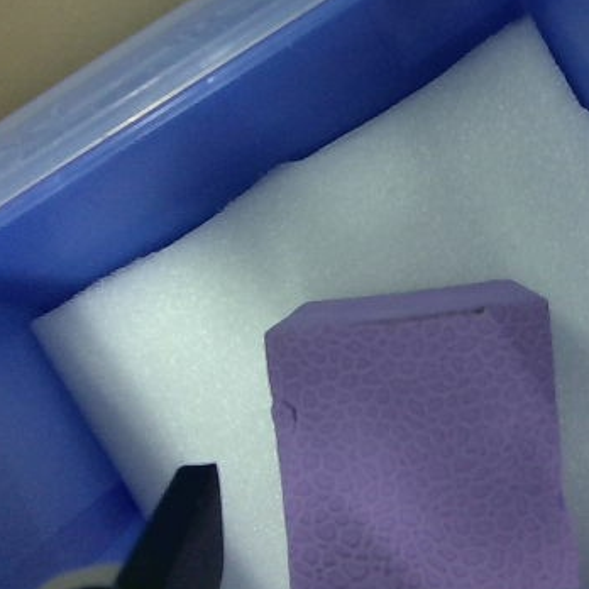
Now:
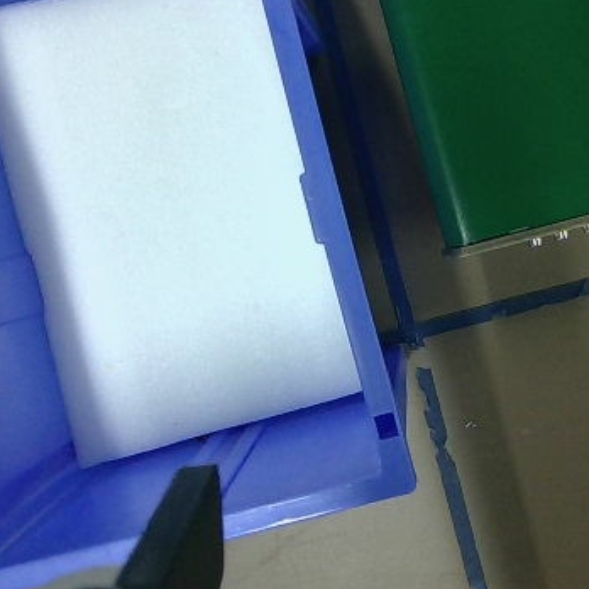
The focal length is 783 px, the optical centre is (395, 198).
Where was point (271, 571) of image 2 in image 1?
out of view
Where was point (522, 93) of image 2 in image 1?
out of view
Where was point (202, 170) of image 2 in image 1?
hidden
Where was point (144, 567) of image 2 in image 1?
on the gripper
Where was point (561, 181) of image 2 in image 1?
out of view
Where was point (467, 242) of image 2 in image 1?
out of view
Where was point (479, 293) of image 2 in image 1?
out of view
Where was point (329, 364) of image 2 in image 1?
out of view
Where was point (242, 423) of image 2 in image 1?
out of view
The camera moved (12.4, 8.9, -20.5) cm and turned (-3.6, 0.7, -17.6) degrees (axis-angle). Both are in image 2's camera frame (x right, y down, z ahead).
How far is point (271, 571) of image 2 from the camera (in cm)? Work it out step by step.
In image 1: out of view, so can't triangulate
Depth ≈ 46.5 cm
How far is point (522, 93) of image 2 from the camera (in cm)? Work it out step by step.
In image 1: out of view, so can't triangulate
Depth ≈ 38.7 cm
